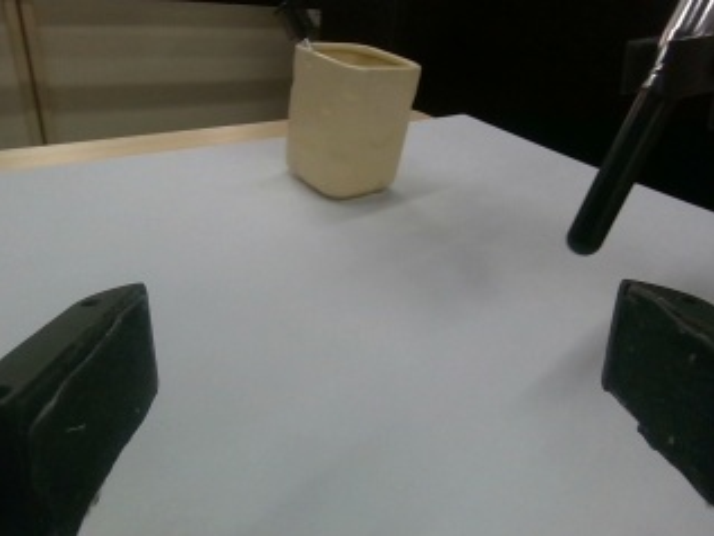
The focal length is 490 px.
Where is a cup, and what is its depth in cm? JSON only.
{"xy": [357, 82], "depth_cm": 35.2}
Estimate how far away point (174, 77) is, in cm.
152.6
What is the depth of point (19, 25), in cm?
120.3
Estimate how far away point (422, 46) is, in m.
1.260
